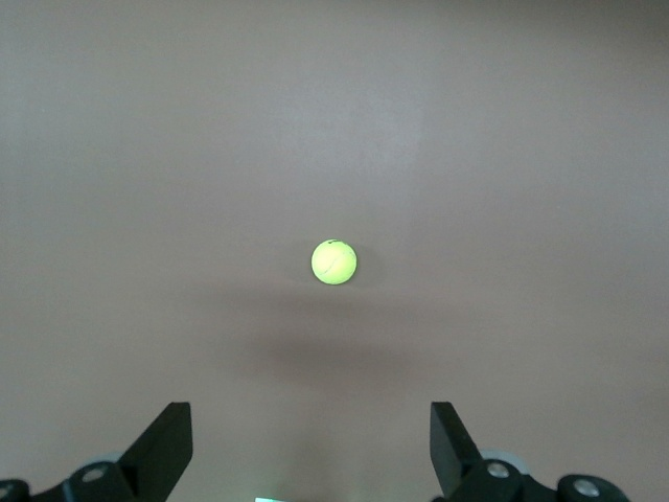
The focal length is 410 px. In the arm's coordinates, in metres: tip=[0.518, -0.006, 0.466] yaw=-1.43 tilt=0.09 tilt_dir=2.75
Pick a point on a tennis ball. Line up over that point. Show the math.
Tennis ball: pixel (332, 258)
Spot straight below the gripper: (344, 248)
Error right in the picture ≈ -0.016 m
Error up in the picture ≈ -0.013 m
Picture right, in the arm's axes = (cos(yaw), sin(yaw)) = (cos(-1.43), sin(-1.43)) = (0.140, -0.990)
Picture up, in the arm's axes = (-sin(yaw), cos(yaw)) = (0.990, 0.140)
Move = error right · picture right + error up · picture up = -0.016 · (0.140, -0.990) + (-0.013) · (0.990, 0.140) = (-0.015, 0.014) m
New position = tip + move = (0.518, -0.006) + (-0.015, 0.014) = (0.503, 0.008) m
Distance to move = √((-0.015)² + 0.014²) = 0.021 m
Lined up to begin with (within 0.02 m)? 0.021 ≥ 0.02, so no
